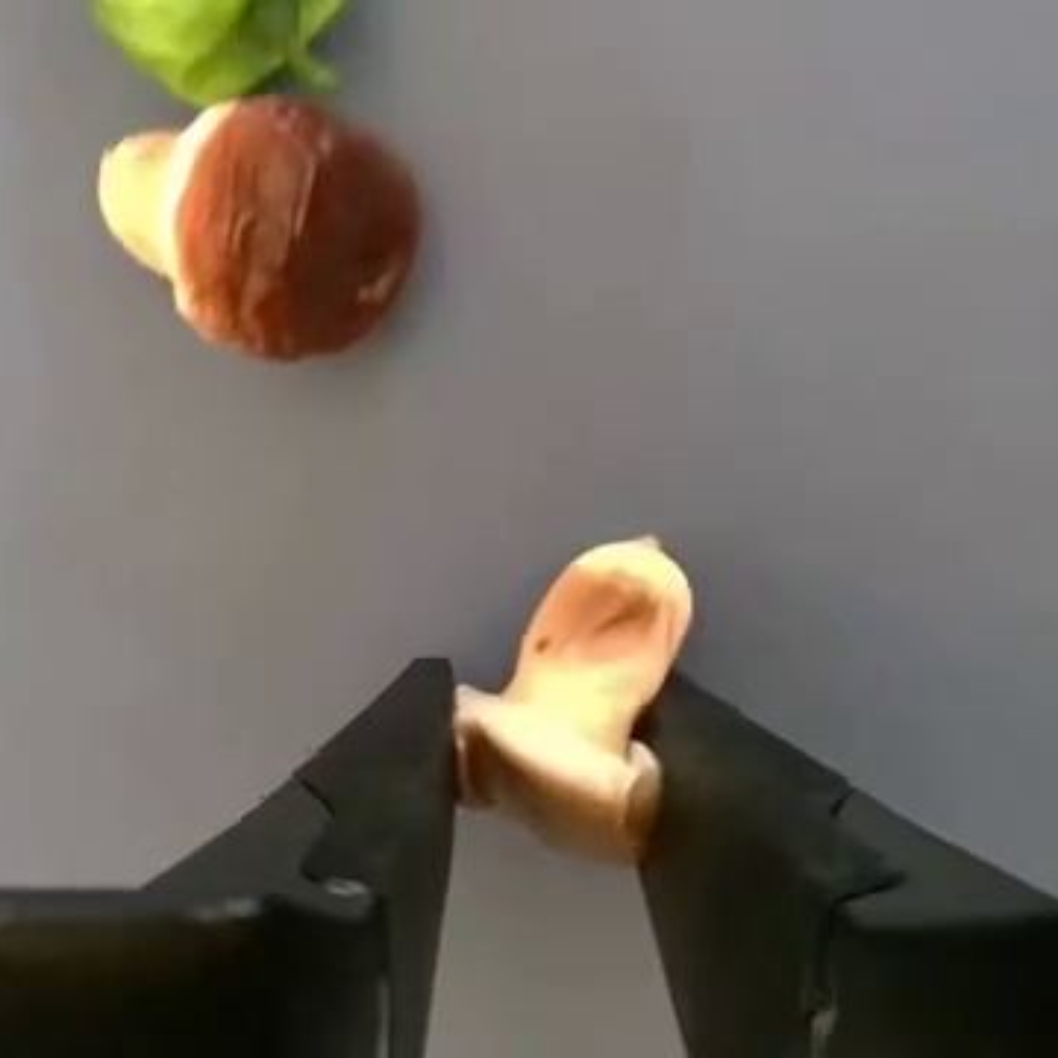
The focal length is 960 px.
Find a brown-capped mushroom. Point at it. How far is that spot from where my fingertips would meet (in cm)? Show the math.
Where the fingertips would meet: at (550, 704), depth ≈ 11.0 cm
Brown-capped mushroom: at (260, 204), depth ≈ 8.9 cm
Ahead = object depth - fingertip depth = 8.9 - 11.0 = -2.1 cm
Right of the fingertips ≈ -2.9 cm
Down from the fingertips ≈ -5.0 cm
Straight-line distance = √(ahead² + right² + down²) = √((-2.1)² + (-2.9)² + (-5.0)²) = 6.1 cm
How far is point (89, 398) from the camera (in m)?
0.121
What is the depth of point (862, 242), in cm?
10.5
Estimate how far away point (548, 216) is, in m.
0.110
